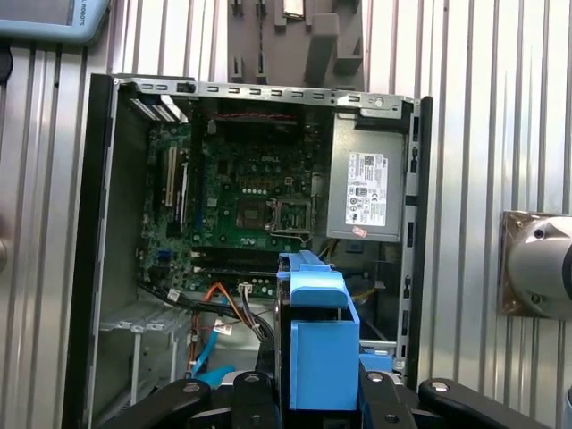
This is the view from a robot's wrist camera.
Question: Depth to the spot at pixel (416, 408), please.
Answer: about 0.109 m

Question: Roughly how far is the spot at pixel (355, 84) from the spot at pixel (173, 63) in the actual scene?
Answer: about 0.283 m

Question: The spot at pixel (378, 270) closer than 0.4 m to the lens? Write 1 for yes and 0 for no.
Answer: 0

